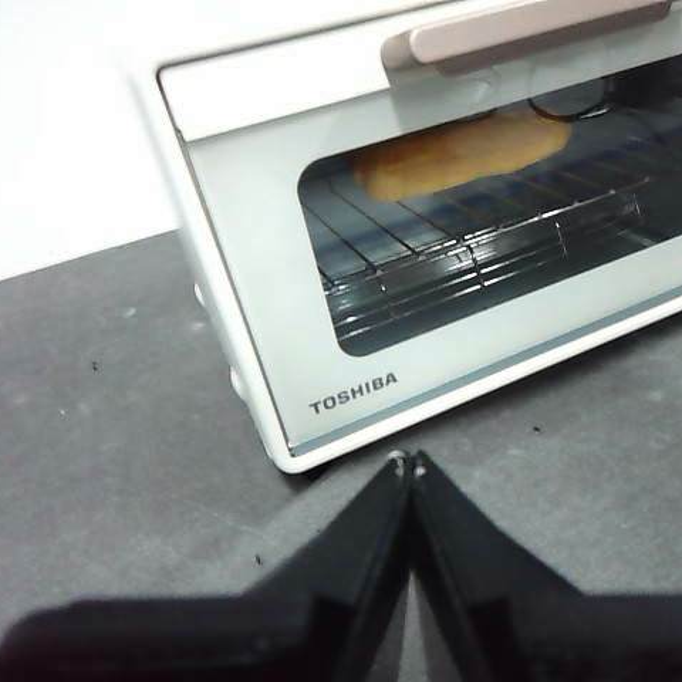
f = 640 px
alignment offset from the gripper's centerline to the bar handle seen at (x=534, y=29): 4 cm to the right / 9 cm up
